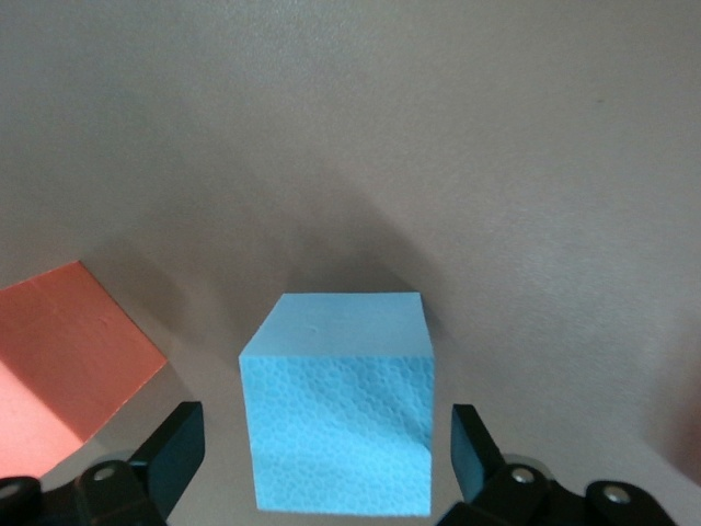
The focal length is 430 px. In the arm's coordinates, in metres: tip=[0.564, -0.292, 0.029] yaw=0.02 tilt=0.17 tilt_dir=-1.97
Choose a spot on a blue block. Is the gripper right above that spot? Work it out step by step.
Blue block: pixel (340, 400)
Where the gripper would land: (327, 428)
Error right in the picture ≈ 0.009 m
Error up in the picture ≈ 0.028 m
Picture right, in the arm's axes = (cos(yaw), sin(yaw)) = (cos(0.02), sin(0.02)) = (1.000, 0.020)
Picture up, in the arm's axes = (-sin(yaw), cos(yaw)) = (-0.020, 1.000)
Move = error right * picture right + error up * picture up = 0.009 * (1.000, 0.020) + 0.028 * (-0.020, 1.000) = (0.008, 0.028) m
New position = tip + move = (0.564, -0.292) + (0.008, 0.028) = (0.572, -0.264) m
Distance to move = sqrt(0.008^2 + 0.028^2) = 0.029 m
Lined up (within 0.02 m)? 0.029 >= 0.02, so no
